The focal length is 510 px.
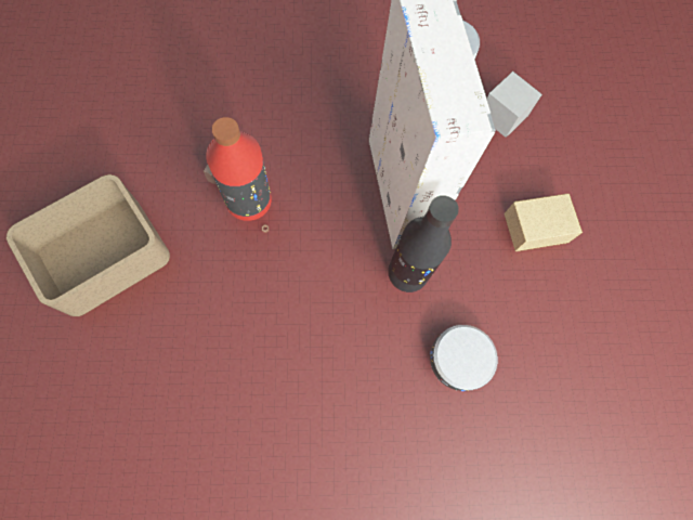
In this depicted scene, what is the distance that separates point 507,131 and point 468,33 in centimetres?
17.9

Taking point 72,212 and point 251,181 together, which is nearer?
point 251,181

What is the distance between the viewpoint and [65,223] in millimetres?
720

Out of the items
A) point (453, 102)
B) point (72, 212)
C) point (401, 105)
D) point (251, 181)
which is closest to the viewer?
point (453, 102)

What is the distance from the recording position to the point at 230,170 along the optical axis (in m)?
0.623

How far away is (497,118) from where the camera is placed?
0.805 m

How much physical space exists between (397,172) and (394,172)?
0.019 m

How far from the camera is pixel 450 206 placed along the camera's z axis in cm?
52.7

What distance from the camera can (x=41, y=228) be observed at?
2.285ft

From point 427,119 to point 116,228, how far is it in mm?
492

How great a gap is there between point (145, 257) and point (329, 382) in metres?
0.296

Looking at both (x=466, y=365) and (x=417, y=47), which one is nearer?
(x=417, y=47)

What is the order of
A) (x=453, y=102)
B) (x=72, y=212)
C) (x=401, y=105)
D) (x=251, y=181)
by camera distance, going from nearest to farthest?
(x=453, y=102), (x=401, y=105), (x=251, y=181), (x=72, y=212)

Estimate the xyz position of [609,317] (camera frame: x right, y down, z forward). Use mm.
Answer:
(377, 83, 737)

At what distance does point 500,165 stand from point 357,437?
0.463m

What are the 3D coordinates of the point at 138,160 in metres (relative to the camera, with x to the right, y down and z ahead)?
(-0.317, -0.151, 0.781)

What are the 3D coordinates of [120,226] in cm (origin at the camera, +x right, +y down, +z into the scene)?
(-32.7, -4.8, 74.4)

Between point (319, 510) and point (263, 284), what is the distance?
0.999ft

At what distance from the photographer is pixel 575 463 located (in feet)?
2.213

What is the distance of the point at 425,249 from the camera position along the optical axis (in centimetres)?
58.6

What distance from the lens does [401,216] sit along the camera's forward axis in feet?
2.173

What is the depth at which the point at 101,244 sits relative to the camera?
73.5 centimetres
